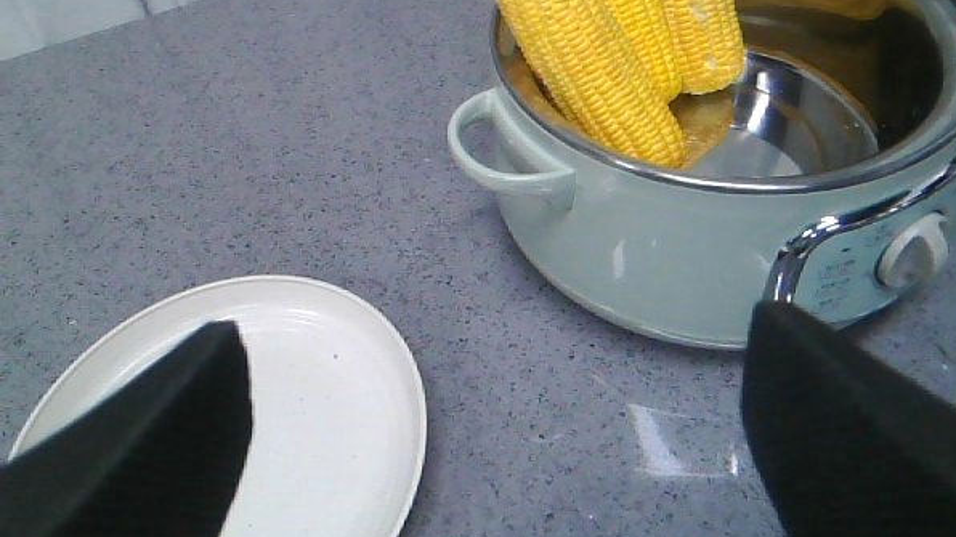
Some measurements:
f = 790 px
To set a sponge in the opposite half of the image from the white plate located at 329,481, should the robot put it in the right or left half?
Right
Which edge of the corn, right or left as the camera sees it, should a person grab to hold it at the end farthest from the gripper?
Right
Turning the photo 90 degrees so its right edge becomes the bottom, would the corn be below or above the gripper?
Below
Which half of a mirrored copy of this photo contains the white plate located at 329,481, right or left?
Right
